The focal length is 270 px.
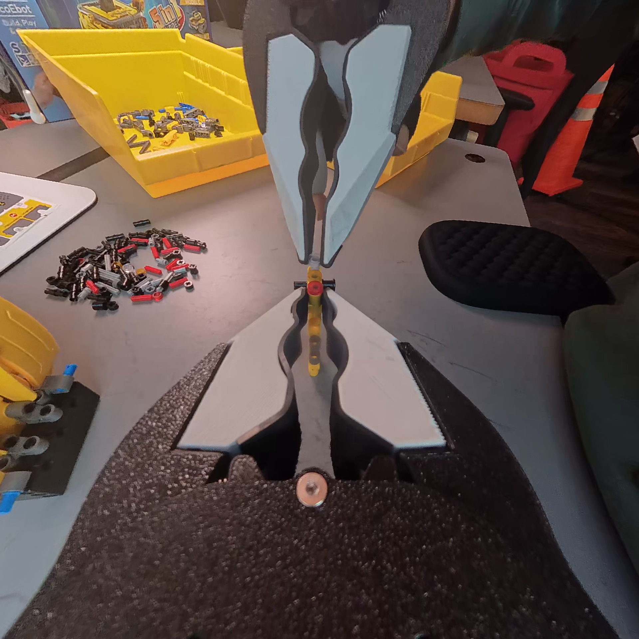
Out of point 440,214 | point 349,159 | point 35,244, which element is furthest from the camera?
point 440,214

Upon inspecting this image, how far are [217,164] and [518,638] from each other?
402mm

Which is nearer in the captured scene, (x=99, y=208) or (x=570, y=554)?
(x=570, y=554)

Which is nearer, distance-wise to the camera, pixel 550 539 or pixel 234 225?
pixel 550 539

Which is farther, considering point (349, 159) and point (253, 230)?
point (253, 230)

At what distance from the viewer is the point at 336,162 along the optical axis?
0.124m

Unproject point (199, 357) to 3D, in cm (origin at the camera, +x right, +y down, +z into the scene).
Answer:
(-9.1, 2.9, 20.4)

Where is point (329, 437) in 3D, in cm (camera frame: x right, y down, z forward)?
(0.6, 7.8, 17.7)

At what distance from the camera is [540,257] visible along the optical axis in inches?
11.29

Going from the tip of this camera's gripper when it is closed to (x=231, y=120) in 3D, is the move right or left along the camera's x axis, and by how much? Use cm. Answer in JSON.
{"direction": "left", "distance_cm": 14.5}

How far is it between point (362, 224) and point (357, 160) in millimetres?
217

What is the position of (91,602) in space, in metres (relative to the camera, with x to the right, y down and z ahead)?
(-0.033, 0.041, 0.039)

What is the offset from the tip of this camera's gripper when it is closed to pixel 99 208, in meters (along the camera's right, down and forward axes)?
(-0.248, -0.110, 0.149)

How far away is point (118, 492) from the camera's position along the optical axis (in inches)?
2.16

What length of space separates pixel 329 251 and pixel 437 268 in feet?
0.581

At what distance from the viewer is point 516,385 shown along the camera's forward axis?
0.213 m

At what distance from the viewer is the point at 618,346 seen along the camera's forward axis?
0.182 meters

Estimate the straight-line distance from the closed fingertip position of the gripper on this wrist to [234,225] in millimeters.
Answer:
205

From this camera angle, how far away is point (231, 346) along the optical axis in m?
0.095

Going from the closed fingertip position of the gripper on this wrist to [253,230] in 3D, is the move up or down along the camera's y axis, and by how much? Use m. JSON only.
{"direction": "up", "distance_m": 0.087}

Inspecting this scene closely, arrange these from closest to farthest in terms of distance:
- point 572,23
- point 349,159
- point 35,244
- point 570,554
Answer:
point 349,159
point 570,554
point 572,23
point 35,244

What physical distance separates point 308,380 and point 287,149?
146 mm

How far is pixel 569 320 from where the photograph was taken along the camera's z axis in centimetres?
24.5

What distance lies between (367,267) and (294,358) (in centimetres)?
19.7

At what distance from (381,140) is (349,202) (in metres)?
0.028

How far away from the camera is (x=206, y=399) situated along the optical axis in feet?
0.245

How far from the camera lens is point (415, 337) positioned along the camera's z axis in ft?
0.766
